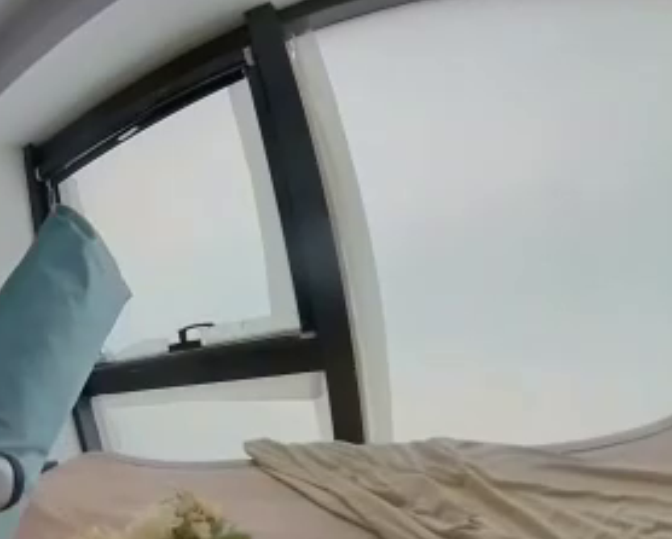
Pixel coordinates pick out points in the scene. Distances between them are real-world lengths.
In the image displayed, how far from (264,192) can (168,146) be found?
0.36 m

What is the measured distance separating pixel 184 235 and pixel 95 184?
0.42 metres

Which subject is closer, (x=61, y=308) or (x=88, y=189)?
(x=61, y=308)

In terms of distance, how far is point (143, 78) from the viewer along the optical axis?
100.5 cm

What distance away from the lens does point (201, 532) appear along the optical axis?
11.78 inches

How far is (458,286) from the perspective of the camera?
0.94m

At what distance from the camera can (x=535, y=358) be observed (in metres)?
0.90

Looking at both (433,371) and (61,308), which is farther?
(433,371)

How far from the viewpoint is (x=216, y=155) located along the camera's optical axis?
3.378 ft

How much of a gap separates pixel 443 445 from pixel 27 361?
0.60 metres

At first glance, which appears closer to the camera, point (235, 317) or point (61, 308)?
point (61, 308)

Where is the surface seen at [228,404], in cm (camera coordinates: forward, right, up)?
(97.6, -29.8, -38.9)

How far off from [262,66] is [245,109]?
13.8cm

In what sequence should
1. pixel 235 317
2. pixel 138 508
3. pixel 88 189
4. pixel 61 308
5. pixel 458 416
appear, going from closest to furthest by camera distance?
pixel 61 308, pixel 138 508, pixel 458 416, pixel 235 317, pixel 88 189

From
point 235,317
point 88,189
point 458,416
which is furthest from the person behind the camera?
point 88,189

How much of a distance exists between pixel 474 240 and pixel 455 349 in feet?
0.86

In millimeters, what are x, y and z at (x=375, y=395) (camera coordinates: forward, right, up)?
(916, 111, -309)

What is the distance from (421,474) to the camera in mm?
456

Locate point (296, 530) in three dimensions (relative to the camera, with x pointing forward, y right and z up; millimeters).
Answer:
(372, -29, -311)

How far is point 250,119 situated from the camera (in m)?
1.02

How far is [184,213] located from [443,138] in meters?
0.72

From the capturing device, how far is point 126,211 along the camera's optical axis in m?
1.07

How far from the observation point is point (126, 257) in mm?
1064
